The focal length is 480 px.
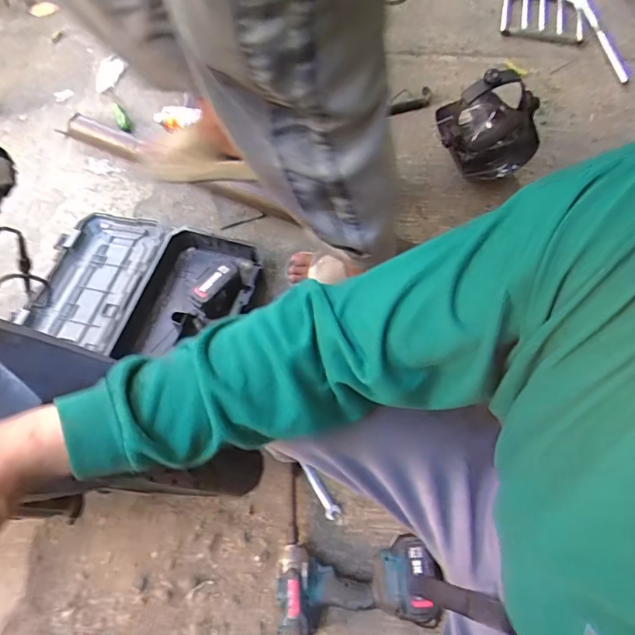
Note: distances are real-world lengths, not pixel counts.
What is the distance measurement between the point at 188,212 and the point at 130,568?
2.478 ft

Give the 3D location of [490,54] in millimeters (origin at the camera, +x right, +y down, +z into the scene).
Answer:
(504, -766, 1390)

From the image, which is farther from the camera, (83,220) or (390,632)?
(83,220)

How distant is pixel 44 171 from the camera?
122.9cm

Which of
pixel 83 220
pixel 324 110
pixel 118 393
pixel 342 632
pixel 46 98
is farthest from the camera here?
pixel 46 98

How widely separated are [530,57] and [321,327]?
4.593ft

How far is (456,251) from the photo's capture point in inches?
12.17

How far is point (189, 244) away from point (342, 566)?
0.727 metres

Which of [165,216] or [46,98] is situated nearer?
[165,216]

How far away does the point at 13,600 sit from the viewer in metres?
0.773

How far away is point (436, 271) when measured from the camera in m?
0.312

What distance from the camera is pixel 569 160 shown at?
1.241 m

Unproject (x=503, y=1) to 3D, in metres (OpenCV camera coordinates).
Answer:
(0.567, -0.962, 1.454)

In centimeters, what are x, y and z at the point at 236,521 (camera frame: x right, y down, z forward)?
(-14.4, 36.1, 84.4)

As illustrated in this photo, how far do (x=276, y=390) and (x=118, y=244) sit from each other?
2.886 ft

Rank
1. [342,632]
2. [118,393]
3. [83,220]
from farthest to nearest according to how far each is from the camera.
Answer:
[83,220] → [342,632] → [118,393]

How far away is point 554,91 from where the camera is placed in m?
1.318

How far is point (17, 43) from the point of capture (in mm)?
1495

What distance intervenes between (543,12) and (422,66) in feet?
1.452

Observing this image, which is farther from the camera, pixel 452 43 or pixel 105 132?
pixel 452 43

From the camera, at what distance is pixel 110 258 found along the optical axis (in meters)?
1.084

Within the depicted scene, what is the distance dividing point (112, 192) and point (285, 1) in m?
0.930

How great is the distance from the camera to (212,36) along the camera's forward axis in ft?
1.465
